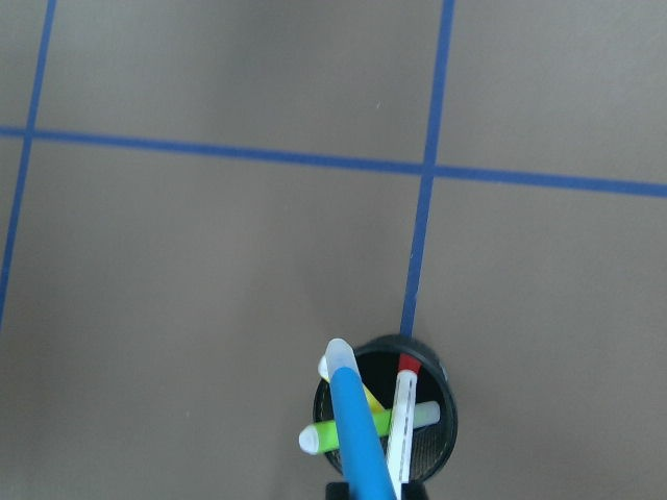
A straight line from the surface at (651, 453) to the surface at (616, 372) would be 6 cm long.
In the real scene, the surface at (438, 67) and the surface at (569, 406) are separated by 29 cm, point to point.
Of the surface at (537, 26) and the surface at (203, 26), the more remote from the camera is the surface at (203, 26).
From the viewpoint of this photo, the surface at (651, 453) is 35 cm away.
